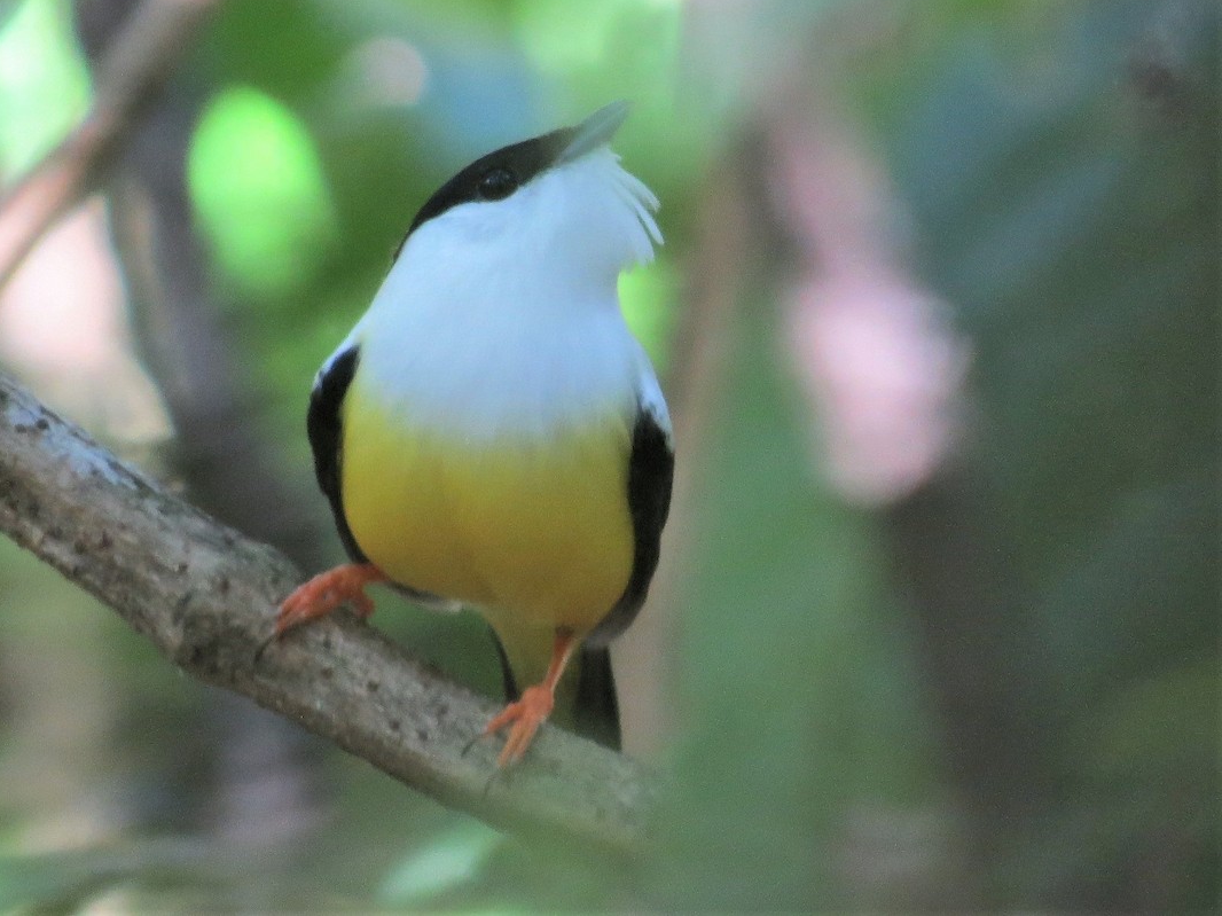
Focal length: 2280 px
[request] Please give distance of the bird @ x=506, y=425 from the surface at x=1062, y=533.
[reply] Around 15.5 cm.
[request] Is it the case that the bird @ x=506, y=425 is closer to the camera than the surface at x=514, y=65? Reply YES or NO.
[reply] YES.
[request] How far is the surface at x=229, y=145 from the surface at x=731, y=464?
[reply] Around 28.4 cm.
[request] So how far away from us is the surface at x=731, y=464 in this picture?
[reply] Around 15.3 cm.
[request] From where this photo was taken, how far away is the surface at x=1062, y=533?
[reply] Around 15.6 cm.
